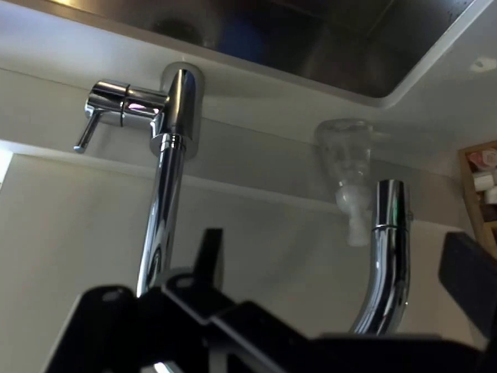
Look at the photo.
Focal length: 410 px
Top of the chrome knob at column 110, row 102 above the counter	8 centimeters.
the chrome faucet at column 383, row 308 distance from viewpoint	28 centimeters.
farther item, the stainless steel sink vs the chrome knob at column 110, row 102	The stainless steel sink.
